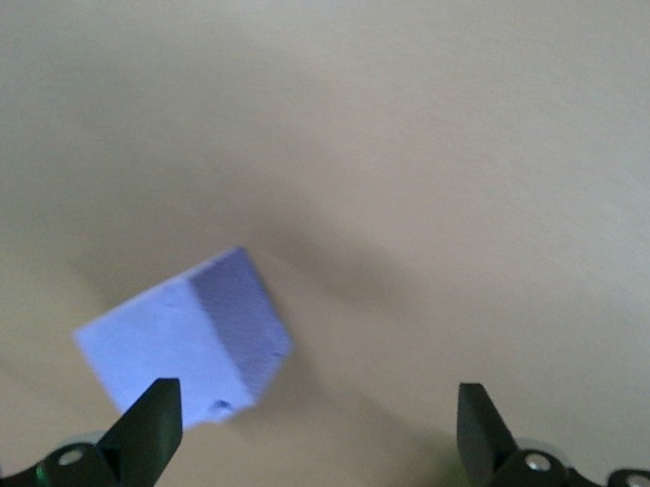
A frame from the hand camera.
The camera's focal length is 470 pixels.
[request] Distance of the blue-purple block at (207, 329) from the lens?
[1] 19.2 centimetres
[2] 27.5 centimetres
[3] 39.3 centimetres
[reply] 1
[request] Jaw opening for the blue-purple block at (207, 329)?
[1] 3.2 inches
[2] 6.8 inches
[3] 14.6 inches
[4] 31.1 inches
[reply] 1
